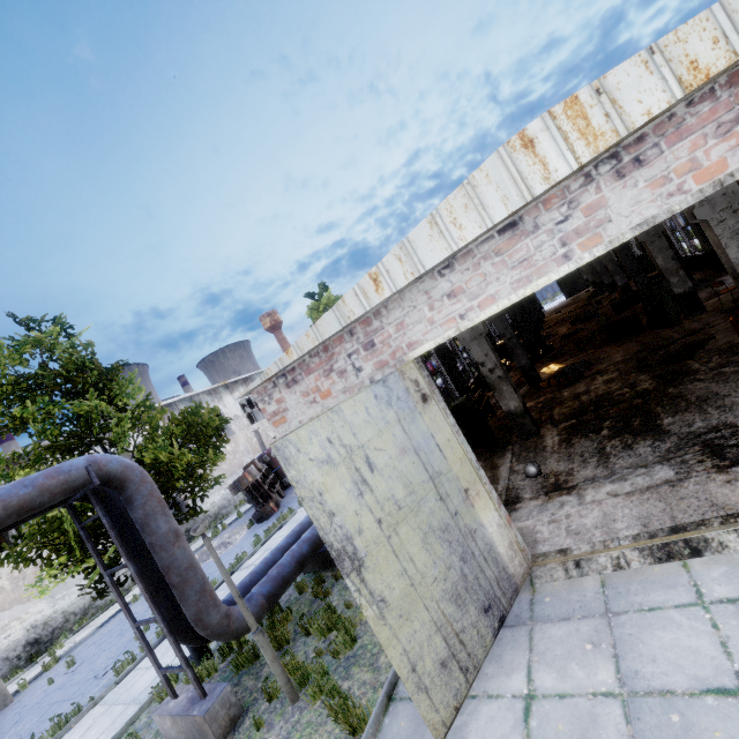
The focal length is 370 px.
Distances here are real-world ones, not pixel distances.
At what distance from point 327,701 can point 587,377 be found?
41.8 ft

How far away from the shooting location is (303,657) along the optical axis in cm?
711

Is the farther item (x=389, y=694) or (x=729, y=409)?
(x=729, y=409)

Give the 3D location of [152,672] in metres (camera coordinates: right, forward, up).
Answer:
(-5.83, 9.95, -8.16)

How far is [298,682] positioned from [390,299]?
6674mm

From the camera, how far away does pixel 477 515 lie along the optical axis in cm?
562

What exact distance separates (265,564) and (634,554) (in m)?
7.98

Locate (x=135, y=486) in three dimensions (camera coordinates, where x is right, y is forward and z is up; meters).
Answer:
(-4.36, 6.89, -2.18)

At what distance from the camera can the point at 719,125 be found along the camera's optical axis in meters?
3.96

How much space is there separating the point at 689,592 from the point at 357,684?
4.78m

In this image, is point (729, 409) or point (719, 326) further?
point (719, 326)

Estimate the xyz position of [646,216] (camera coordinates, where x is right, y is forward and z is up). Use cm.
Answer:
(328, 439, 182)

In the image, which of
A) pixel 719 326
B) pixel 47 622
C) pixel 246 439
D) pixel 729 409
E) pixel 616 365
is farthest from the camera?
pixel 246 439

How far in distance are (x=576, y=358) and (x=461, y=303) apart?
45.5ft

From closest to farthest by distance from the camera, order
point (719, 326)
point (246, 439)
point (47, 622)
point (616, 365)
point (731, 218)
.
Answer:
point (731, 218) → point (719, 326) → point (616, 365) → point (47, 622) → point (246, 439)

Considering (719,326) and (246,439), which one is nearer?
(719,326)

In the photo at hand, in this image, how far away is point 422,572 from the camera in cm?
471

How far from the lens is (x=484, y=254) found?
5.23 meters

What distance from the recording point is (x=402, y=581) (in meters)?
4.51

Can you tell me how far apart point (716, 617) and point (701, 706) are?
1.02m

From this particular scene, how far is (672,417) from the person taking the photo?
7922 millimetres

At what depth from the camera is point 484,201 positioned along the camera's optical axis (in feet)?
15.9

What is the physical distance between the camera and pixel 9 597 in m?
18.1
